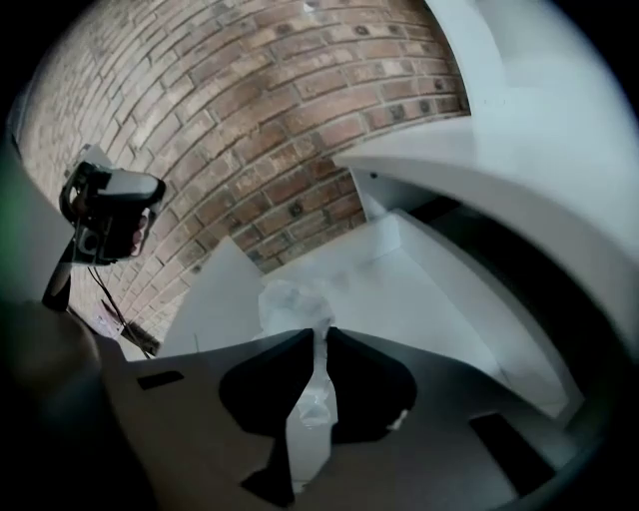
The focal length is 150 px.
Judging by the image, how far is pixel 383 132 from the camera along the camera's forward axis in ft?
0.983

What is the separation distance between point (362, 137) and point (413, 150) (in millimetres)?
309

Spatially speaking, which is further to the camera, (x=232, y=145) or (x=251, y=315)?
(x=232, y=145)

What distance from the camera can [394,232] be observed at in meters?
0.262

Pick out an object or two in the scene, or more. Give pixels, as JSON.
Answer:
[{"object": "open drawer", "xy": [429, 289]}]

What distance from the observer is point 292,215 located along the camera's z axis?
0.389 meters

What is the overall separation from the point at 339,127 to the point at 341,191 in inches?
6.12

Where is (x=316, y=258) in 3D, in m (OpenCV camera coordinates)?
(-0.009, 0.007, 0.283)

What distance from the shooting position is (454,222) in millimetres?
264

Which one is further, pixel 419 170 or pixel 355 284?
pixel 355 284

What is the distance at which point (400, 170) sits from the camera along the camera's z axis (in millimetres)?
81

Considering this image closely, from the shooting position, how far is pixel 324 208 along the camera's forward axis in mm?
393

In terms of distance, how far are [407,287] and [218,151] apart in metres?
0.472

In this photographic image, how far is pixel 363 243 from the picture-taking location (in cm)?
27.2

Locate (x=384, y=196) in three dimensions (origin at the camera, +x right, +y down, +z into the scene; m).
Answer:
(0.117, -0.108, 0.254)

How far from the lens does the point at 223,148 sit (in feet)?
0.870

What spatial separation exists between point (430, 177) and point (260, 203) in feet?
1.224

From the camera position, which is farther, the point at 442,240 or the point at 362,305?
the point at 362,305
